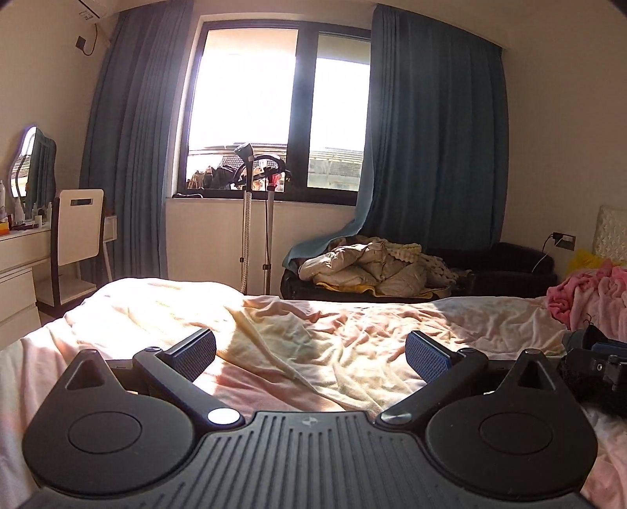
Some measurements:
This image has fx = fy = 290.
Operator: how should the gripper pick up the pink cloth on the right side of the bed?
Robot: Pinch a raised fold from above and lift slowly so it doesn't drag the bedding along.
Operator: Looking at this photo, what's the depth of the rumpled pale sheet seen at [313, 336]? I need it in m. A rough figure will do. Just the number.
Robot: 0.6
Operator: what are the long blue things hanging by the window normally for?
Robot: blocking light and giving privacy
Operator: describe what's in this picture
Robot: A bedroom seen over a dark gripper, with a rumpled pale bed in front, a bright window with blue curtains behind, a chair and mirror on the left, and a dark sofa piled with bedding on the right.
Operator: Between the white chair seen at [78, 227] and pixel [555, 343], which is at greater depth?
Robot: white chair seen at [78, 227]
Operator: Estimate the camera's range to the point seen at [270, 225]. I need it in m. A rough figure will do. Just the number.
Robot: 1.5
